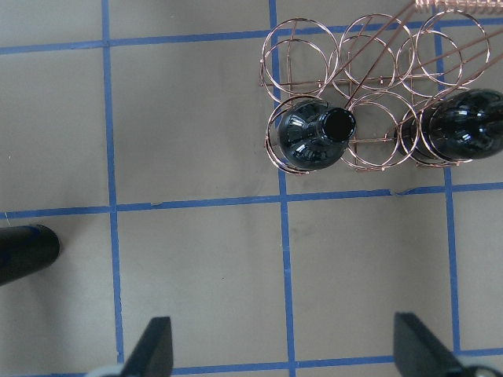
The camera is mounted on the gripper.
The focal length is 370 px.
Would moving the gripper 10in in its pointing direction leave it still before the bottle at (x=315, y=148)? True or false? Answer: false
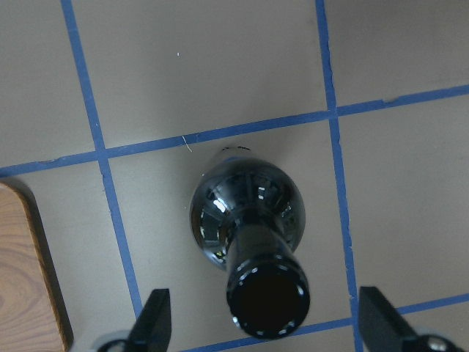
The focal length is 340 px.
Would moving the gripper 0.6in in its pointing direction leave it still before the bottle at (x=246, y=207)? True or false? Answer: true
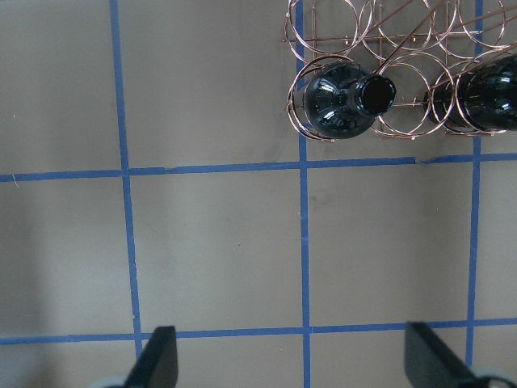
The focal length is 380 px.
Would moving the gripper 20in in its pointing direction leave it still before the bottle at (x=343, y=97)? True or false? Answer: false
